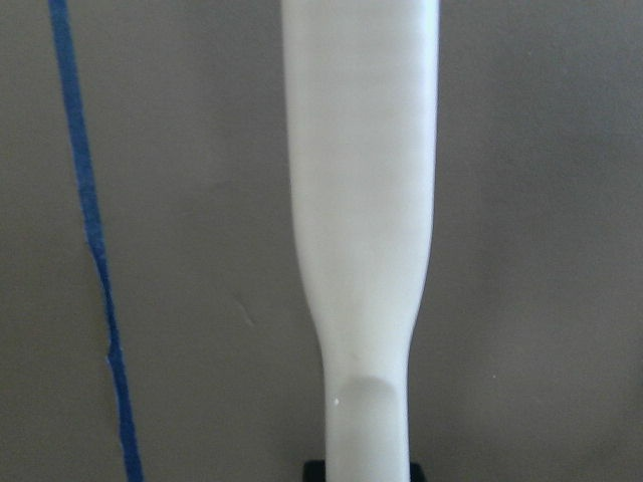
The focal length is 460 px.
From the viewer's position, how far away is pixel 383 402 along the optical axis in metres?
0.138

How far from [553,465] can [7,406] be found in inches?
11.99

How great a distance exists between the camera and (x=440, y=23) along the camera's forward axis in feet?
0.698

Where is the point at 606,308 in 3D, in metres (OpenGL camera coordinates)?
(0.138, -0.034, -0.226)

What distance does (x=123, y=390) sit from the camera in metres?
0.259

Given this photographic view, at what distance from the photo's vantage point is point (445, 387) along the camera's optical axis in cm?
23.9

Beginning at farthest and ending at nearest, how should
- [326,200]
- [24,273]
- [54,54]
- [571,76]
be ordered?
[24,273]
[54,54]
[571,76]
[326,200]

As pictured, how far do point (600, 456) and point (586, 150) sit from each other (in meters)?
0.156

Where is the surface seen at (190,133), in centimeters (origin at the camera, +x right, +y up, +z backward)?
(-6.6, 5.3, -23.3)

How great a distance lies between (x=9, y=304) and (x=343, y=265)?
0.720 ft

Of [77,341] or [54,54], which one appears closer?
[54,54]

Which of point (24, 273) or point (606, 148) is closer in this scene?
point (606, 148)

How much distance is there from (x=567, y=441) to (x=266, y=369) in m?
0.159

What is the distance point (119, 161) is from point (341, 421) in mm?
177

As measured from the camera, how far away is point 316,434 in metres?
0.251

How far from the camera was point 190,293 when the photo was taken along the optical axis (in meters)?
0.246

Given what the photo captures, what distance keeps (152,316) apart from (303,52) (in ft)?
0.559

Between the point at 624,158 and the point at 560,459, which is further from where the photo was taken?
the point at 560,459

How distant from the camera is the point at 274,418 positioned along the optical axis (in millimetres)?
252

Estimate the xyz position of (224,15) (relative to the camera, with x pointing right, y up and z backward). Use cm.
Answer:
(-4.7, 10.7, -22.2)

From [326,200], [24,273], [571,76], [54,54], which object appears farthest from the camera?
[24,273]

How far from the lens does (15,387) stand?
266 mm

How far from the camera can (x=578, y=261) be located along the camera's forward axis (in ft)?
0.735
